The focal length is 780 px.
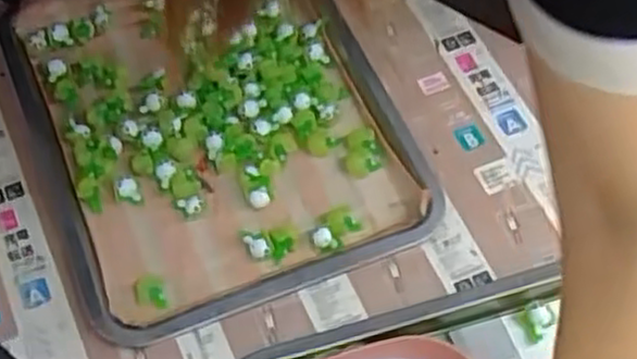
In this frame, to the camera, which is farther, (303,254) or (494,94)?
(494,94)

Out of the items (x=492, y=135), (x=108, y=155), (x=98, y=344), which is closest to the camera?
(x=98, y=344)

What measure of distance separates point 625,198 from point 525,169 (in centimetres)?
30.9

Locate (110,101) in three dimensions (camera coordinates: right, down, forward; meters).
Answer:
(-0.163, -0.061, 0.605)

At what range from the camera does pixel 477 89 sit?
2.139ft

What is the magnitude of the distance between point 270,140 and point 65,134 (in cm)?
15.6

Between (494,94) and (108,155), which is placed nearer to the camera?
(108,155)

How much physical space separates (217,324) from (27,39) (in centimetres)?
28.3

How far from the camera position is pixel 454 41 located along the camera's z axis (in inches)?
26.53

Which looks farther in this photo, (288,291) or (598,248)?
(288,291)

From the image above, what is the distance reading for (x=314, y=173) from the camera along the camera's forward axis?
598 mm

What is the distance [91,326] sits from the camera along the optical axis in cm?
52.1

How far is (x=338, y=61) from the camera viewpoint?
0.64 m

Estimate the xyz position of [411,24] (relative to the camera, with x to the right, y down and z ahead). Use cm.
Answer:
(7.7, -13.0, 67.9)

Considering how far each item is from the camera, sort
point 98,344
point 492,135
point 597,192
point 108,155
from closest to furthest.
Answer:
point 597,192 < point 98,344 < point 108,155 < point 492,135

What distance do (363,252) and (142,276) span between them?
0.15 m

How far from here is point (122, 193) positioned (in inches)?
22.04

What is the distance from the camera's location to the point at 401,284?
561 millimetres

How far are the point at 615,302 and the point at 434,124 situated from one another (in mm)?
328

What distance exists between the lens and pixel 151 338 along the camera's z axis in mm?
501

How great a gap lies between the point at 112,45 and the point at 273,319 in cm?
26.6

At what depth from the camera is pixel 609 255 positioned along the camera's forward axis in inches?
12.56

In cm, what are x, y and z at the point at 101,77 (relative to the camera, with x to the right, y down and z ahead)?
(-17.3, -8.1, 61.5)
